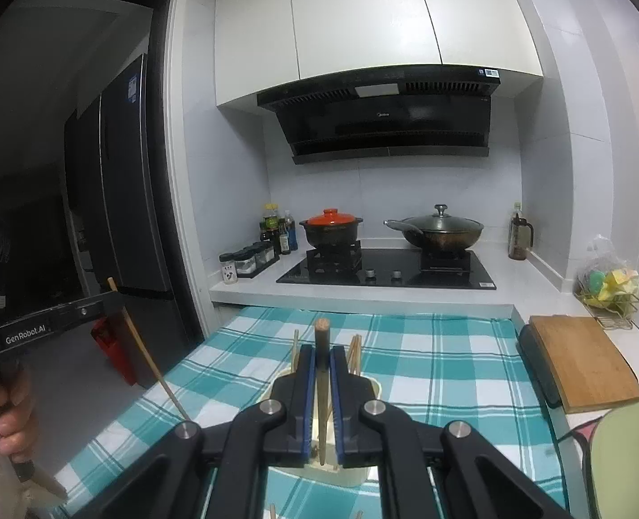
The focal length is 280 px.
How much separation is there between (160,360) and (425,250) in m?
1.36

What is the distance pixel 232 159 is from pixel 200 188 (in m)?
0.24

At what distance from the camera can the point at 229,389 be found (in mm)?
521

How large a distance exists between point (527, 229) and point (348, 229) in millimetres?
751

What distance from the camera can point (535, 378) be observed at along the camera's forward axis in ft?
1.34

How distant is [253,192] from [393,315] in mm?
865

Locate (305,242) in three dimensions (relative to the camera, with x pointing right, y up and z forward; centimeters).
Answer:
(-7.2, 8.9, 143.2)

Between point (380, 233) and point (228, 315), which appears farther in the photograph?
point (380, 233)

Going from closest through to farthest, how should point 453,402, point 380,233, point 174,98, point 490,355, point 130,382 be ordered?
point 453,402 → point 490,355 → point 174,98 → point 380,233 → point 130,382

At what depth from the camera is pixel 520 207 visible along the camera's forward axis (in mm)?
969

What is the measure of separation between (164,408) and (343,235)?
31.97 inches

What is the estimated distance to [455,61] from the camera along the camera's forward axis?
0.64m

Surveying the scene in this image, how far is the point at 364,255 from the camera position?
1.16m

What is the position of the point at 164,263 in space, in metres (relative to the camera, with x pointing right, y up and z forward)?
(-0.599, -0.005, 0.945)

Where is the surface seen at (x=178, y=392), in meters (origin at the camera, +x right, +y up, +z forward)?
(-0.319, -0.295, 0.508)

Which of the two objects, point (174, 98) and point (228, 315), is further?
point (228, 315)

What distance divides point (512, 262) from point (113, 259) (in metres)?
1.84

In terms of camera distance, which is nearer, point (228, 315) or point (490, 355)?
point (490, 355)

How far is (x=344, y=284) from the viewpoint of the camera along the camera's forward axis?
88.4 centimetres

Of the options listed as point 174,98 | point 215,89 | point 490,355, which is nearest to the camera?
point 490,355

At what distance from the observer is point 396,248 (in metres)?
1.21

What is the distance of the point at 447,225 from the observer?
845 mm

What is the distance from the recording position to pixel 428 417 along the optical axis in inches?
15.63
